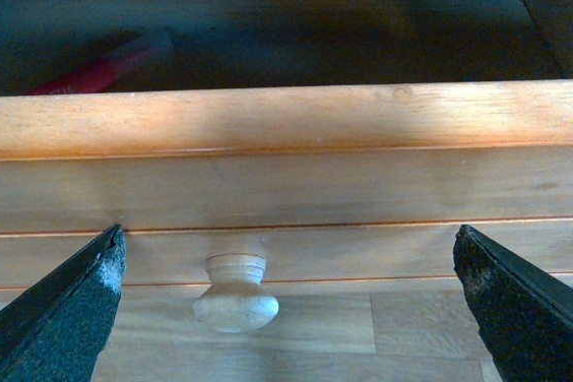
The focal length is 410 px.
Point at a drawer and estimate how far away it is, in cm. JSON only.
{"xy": [336, 123], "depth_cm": 6.9}
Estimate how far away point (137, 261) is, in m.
0.116
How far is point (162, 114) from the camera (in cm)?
7.0
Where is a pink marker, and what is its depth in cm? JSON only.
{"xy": [153, 47], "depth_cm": 21.1}
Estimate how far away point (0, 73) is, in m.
0.214
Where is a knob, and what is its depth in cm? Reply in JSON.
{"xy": [235, 306], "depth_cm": 10.0}
